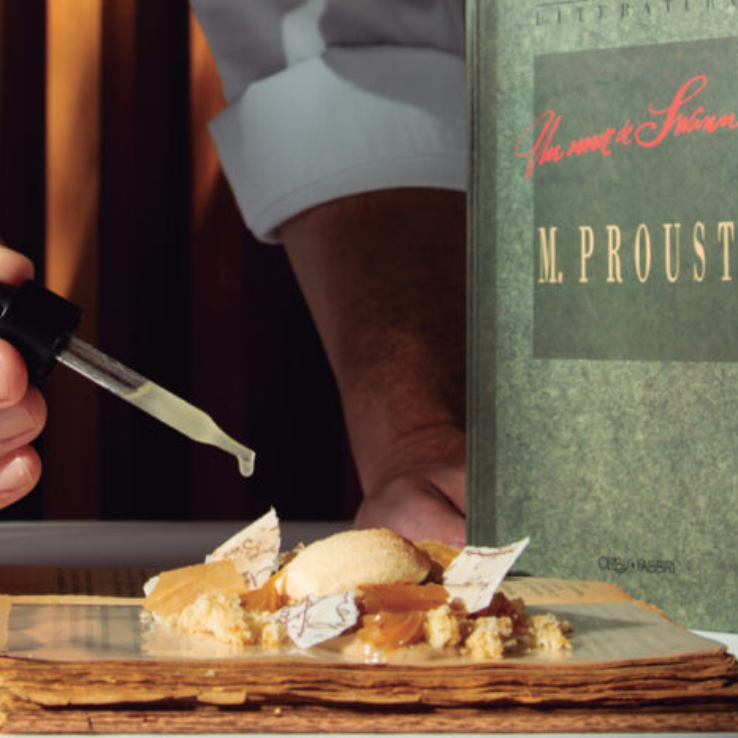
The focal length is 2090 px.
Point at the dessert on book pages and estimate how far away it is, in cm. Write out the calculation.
Position in the image: (355, 599)
Opposite edges: (148, 583), (566, 624)
Size in pixels = sqrt((566 - 148)^2 + (624 - 583)^2) = 420 px
Real size: about 11.2 cm
Distance from the camera = focal length * real size / size in pixels = 2090 * 11.2 / 420 = 55.7 cm
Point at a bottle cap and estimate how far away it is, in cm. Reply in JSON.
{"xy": [27, 319], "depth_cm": 58.8}
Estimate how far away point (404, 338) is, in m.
0.960
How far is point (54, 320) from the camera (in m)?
0.591
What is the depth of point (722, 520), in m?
0.633
